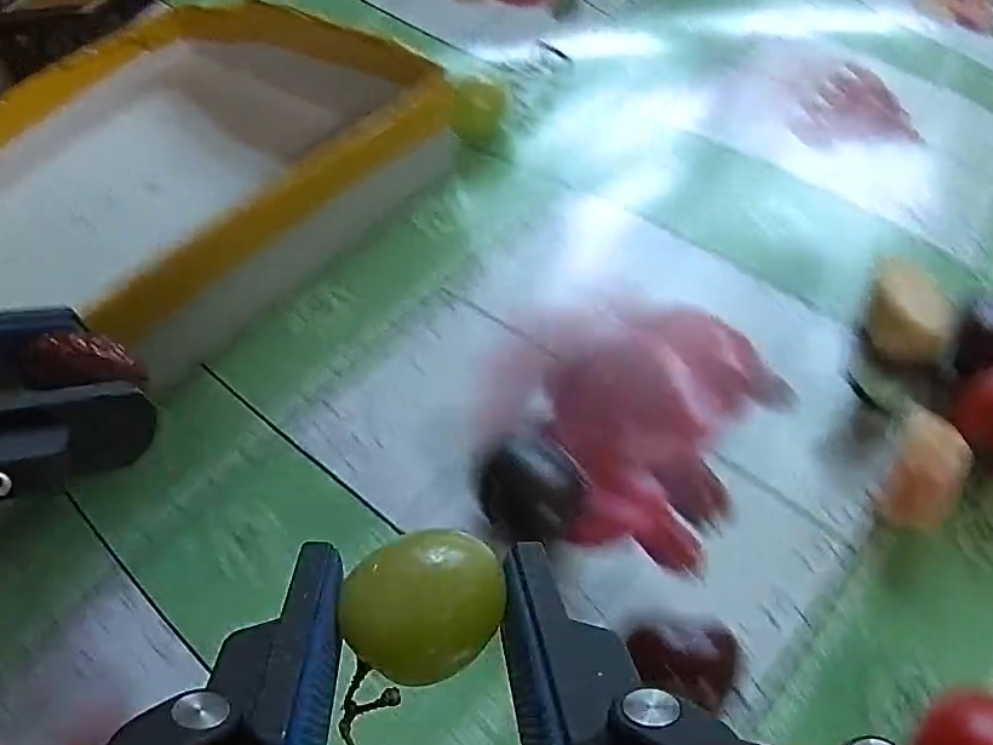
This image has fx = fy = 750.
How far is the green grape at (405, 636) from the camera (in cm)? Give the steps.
Actual size ≈ 2.1 cm
Edges: (346, 580), (447, 676)
Size in pixels = √((447 − 346)² + (676 − 580)²) = 139 px
Distance from the camera = focal length × actual size / size in pixels = 750 × 2.1 / 139 = 11.3 cm
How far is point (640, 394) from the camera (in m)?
0.200
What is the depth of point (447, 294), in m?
0.233
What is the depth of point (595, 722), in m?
0.074
